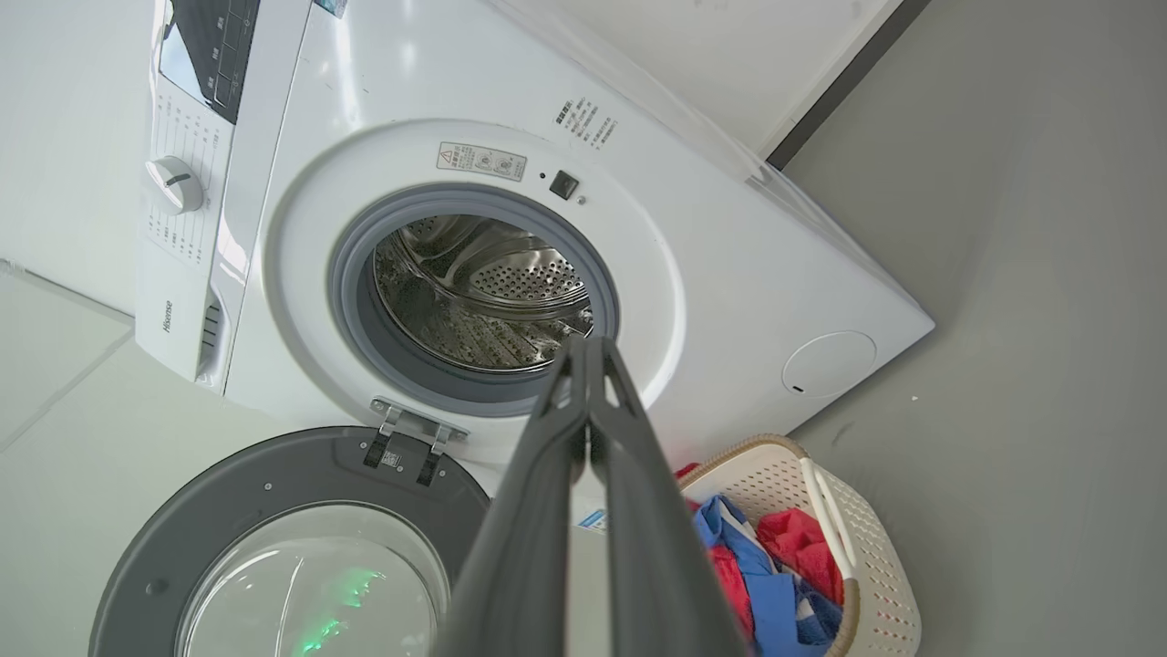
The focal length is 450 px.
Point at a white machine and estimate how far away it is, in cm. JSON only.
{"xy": [448, 197], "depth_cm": 44.8}
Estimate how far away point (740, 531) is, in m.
0.56
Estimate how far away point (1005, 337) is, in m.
0.48
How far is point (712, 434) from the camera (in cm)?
63.6
